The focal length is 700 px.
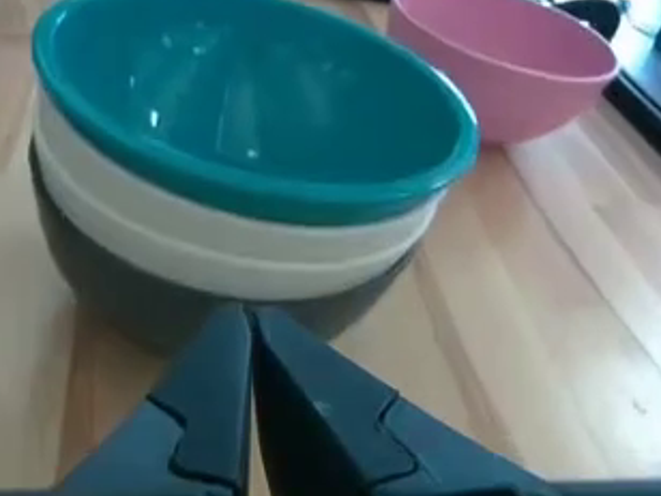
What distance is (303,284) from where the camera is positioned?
19.9cm

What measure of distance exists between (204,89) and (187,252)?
114mm

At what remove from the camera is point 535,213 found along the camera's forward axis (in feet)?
1.472

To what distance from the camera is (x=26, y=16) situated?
0.457 metres

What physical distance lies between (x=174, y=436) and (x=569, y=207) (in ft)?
1.419

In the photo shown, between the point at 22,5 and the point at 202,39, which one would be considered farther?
the point at 22,5

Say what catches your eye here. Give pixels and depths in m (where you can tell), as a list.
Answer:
- round pink bowl [507, 50]
- glossy round teal bowl [254, 91]: 0.285 m
- white bowl [234, 222]: 0.179 m

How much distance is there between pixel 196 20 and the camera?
0.272m

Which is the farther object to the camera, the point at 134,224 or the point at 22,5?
the point at 22,5

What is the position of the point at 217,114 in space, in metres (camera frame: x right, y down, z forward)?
(-0.047, -0.055, 0.283)

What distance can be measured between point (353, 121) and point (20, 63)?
0.249 metres

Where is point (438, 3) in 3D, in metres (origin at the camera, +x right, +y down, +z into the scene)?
(0.076, -0.177, 0.523)

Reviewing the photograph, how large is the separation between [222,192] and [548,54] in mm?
416

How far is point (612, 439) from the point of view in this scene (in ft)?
1.065

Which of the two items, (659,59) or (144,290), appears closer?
(144,290)

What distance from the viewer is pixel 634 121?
0.592 m

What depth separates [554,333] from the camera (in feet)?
1.200

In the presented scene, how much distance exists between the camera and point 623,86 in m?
0.612
